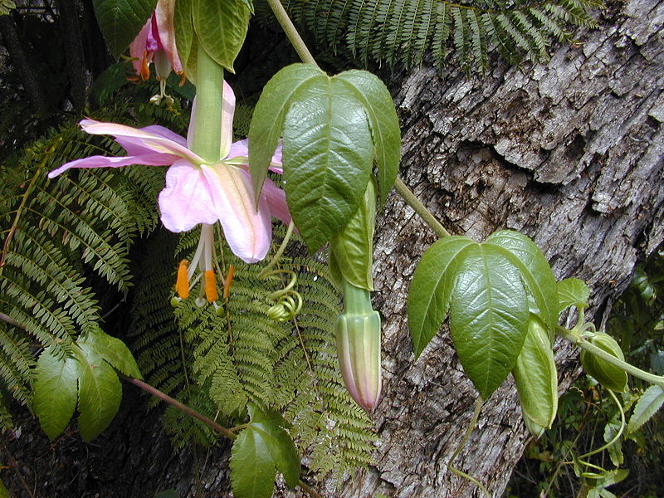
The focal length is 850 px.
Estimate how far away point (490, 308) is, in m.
0.409
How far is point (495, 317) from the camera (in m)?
0.407
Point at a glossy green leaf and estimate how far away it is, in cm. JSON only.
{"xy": [324, 158], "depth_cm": 35.8}
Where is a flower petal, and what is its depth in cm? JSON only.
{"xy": [113, 162], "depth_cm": 38.2}
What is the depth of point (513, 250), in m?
0.441
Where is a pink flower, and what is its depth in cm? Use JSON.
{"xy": [201, 184], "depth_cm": 39.1}
